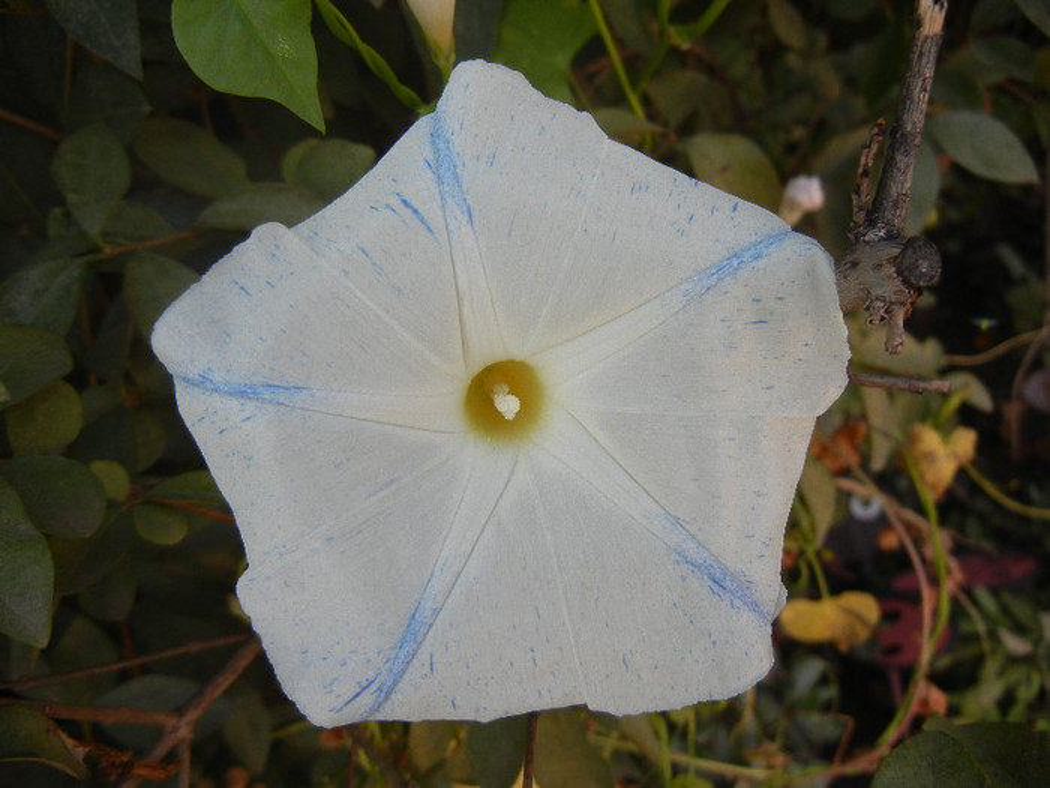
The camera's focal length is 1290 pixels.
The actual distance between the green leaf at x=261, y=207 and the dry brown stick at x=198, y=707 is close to 6.7 centimetres.
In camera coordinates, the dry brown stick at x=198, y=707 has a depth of 17.4 centimetres.
